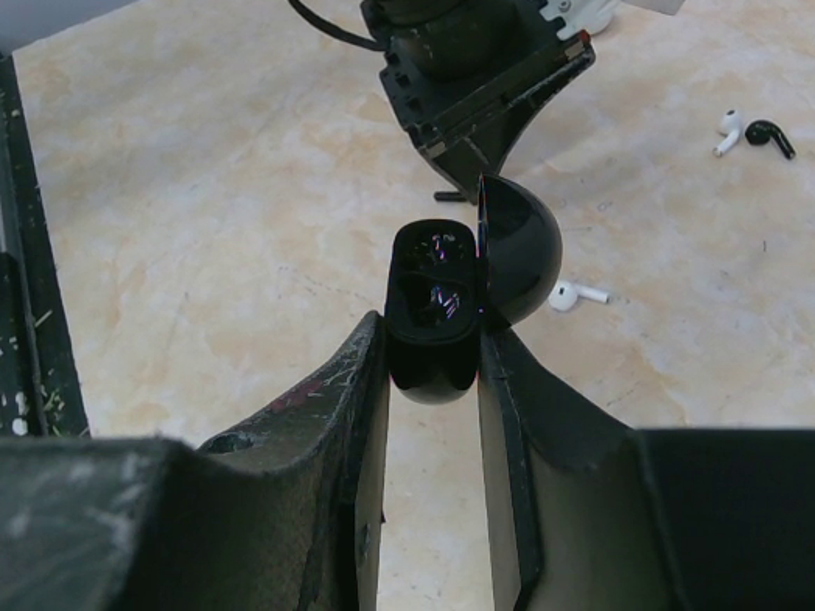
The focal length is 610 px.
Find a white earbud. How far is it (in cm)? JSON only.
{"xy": [731, 125], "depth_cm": 38.5}
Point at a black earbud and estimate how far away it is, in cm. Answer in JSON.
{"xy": [762, 129], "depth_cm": 37.9}
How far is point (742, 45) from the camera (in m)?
0.446
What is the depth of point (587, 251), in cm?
35.0
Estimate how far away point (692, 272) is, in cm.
33.2
